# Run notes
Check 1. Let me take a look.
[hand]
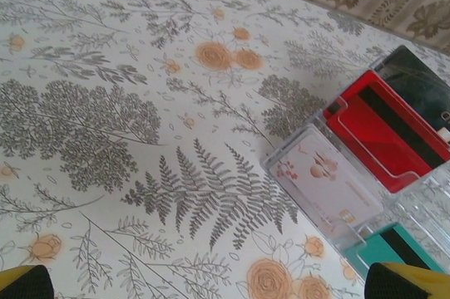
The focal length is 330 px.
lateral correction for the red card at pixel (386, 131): right 152 millimeters
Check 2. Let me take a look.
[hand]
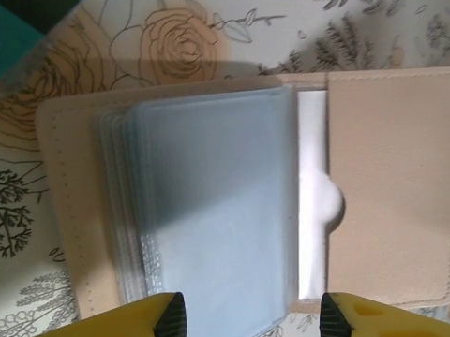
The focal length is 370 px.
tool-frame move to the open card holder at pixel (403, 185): right 60 millimeters, up 5 millimeters, forward 59 millimeters
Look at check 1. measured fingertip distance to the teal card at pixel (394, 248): 235 millimeters
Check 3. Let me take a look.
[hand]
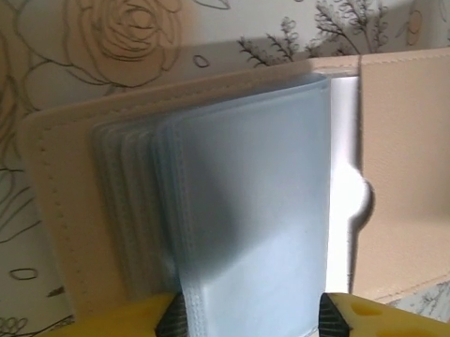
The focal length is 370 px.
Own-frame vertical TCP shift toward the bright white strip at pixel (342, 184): up
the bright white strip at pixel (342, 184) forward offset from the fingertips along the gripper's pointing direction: 50 millimeters
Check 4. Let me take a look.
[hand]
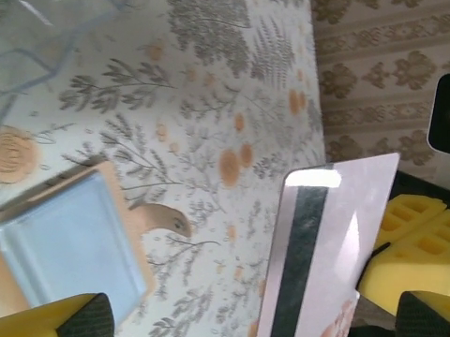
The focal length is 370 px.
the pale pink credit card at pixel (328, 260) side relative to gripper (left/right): right
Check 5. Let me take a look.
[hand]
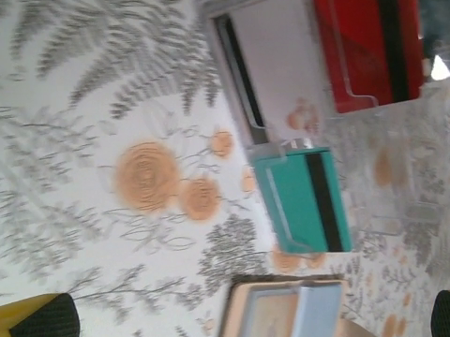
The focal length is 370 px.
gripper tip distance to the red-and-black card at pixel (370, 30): 191 millimeters
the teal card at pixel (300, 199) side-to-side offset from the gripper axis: right 36 millimeters
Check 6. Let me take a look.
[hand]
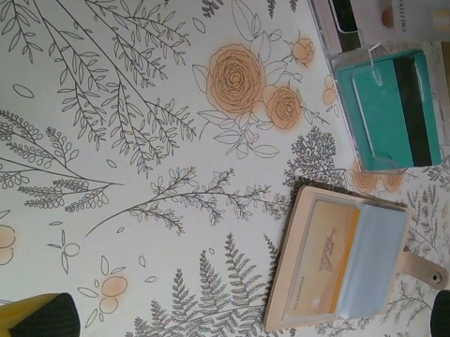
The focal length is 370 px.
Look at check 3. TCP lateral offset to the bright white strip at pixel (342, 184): right 33 millimeters
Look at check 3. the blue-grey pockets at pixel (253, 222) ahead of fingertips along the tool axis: 19 millimeters
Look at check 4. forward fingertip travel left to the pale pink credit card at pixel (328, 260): 21 millimeters
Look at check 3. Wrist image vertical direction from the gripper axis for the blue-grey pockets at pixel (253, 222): up
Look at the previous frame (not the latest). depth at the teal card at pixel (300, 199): 264 millimeters
